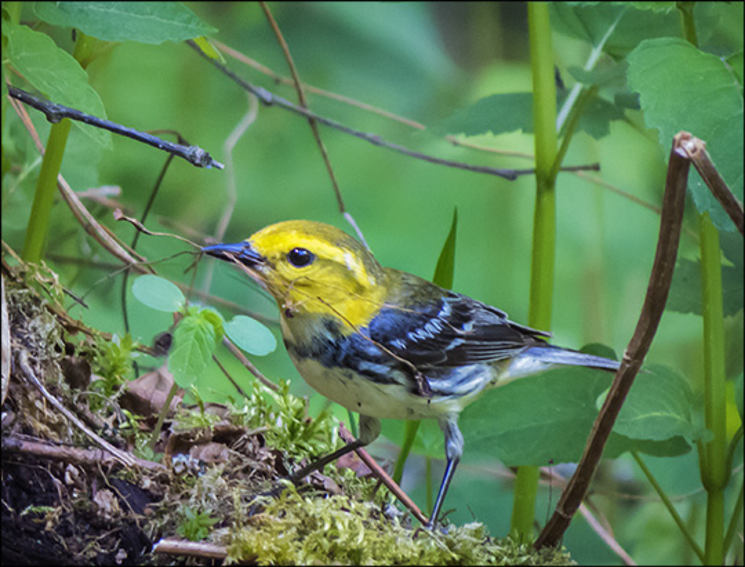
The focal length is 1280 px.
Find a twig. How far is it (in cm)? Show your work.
Pixel: (633, 344)
Edge pixels: (555, 542), (687, 133)
Span in pixels = sqrt((687 - 555)**2 + (542 - 133)**2) = 430 px
True span ~ 10.7 cm
Depth = focal length * true span / span in pixels = 1280 * 10.7 / 430 = 31.9 cm
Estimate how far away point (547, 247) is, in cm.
41.5
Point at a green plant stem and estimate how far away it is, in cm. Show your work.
Pixel: (53, 163)
Edge pixels: (31, 260), (80, 33)
Span in pixels = sqrt((80 - 31)**2 + (260 - 33)**2) = 232 px
True span ~ 7.0 cm
Depth = focal length * true span / span in pixels = 1280 * 7.0 / 232 = 38.6 cm
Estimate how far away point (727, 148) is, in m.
0.362
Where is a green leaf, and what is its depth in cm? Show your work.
Pixel: (548, 420)
Edge pixels: (460, 420), (683, 439)
Span in pixels = sqrt((683 - 460)**2 + (439 - 420)**2) = 224 px
True span ~ 7.4 cm
Depth = focal length * true span / span in pixels = 1280 * 7.4 / 224 = 42.3 cm
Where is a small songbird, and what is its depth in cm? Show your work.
Pixel: (385, 333)
Edge pixels: (211, 246), (617, 366)
Span in pixels = sqrt((617 - 211)**2 + (366 - 246)**2) = 423 px
True span ~ 11.8 cm
Depth = focal length * true span / span in pixels = 1280 * 11.8 / 423 = 35.7 cm
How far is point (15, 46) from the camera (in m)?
0.341
